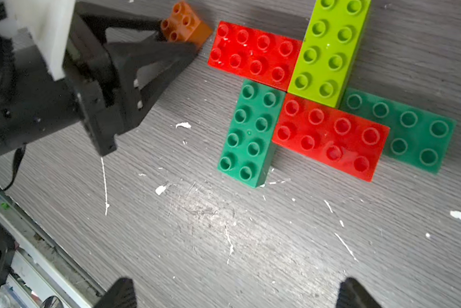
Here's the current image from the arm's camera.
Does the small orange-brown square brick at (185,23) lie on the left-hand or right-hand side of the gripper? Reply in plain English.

The answer is left.

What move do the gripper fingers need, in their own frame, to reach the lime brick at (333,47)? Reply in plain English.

Roughly 5.5 centimetres to the right, 4.1 centimetres up and 12.2 centimetres forward.

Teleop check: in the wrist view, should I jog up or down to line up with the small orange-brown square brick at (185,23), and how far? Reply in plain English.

Should be 3.9 centimetres up.

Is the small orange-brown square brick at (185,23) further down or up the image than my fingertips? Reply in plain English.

The small orange-brown square brick at (185,23) is further up in the image.

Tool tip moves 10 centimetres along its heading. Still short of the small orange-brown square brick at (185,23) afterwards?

yes

